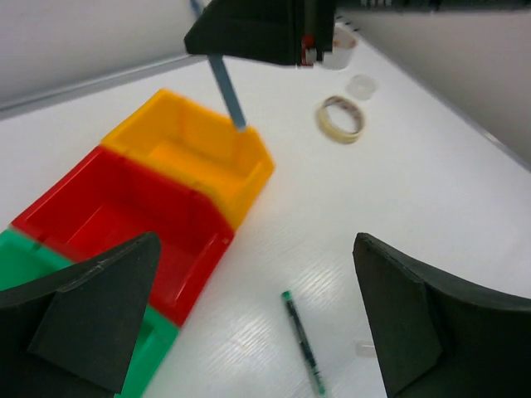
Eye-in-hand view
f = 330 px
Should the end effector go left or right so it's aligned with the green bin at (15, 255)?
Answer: left
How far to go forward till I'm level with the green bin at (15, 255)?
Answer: 7 cm
